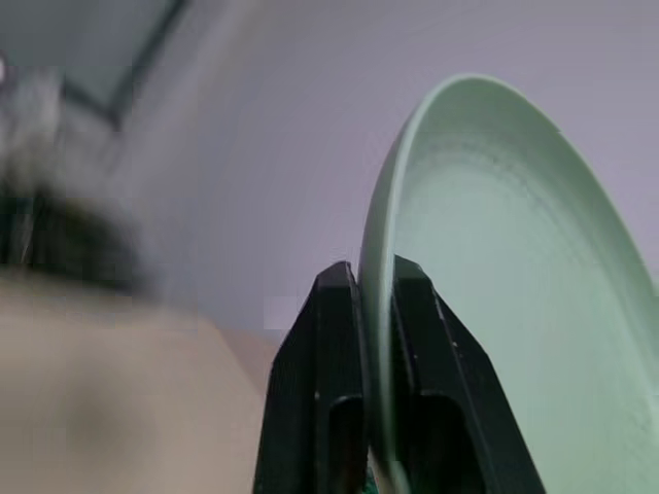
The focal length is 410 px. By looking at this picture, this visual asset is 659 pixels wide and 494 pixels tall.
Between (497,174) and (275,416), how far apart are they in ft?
0.454

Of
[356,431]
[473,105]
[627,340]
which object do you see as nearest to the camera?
[356,431]

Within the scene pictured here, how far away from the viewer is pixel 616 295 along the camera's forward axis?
19.9 cm

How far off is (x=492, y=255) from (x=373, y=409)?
10.5 centimetres

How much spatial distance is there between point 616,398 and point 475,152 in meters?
0.129

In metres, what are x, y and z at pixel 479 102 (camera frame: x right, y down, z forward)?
(0.054, -0.051, 0.141)

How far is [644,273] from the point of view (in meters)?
0.200

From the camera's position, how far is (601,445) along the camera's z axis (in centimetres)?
16.2

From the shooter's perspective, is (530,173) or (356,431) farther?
(530,173)

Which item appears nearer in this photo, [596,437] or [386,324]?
[386,324]

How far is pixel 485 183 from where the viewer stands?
0.510 feet

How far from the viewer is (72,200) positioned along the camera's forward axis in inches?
34.25

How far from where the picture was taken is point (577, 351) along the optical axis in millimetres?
175

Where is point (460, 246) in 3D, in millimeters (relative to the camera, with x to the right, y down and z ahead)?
(47, 0, 141)

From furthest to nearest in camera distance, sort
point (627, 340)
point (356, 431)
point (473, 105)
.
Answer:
point (627, 340) → point (473, 105) → point (356, 431)

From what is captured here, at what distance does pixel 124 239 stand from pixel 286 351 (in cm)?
93.6

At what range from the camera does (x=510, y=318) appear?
152 mm

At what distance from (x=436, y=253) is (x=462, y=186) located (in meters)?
0.031

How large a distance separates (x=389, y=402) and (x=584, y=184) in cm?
17.4

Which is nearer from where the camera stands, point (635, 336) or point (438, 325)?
point (438, 325)

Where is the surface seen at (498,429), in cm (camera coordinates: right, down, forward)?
(2.5, 2.6, 5.8)

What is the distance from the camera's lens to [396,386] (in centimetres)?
6.7

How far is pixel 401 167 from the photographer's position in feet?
0.278
